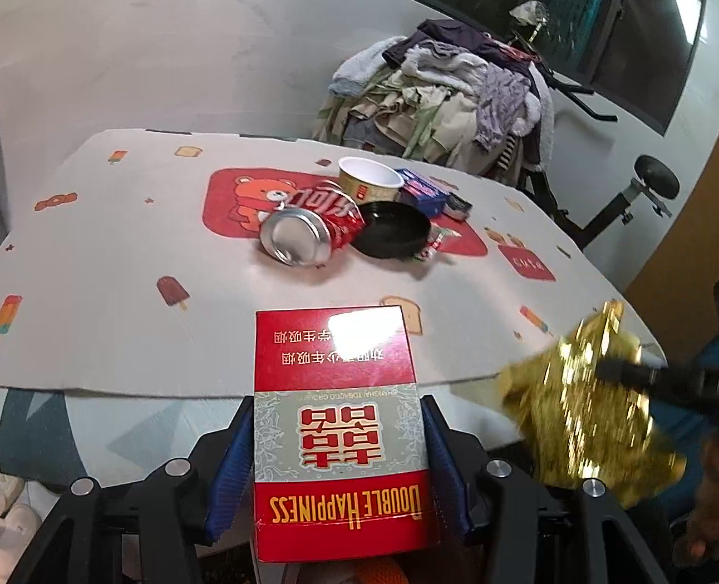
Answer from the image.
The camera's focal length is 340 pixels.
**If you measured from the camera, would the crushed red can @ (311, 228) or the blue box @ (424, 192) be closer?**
The crushed red can

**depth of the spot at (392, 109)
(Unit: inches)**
36.2 inches

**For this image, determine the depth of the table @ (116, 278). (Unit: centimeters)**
24.2 centimeters

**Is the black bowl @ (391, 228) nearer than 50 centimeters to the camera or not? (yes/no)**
Yes

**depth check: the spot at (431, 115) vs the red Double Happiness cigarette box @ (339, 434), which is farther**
The spot at (431, 115)

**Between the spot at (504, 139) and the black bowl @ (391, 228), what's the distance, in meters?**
0.774 meters

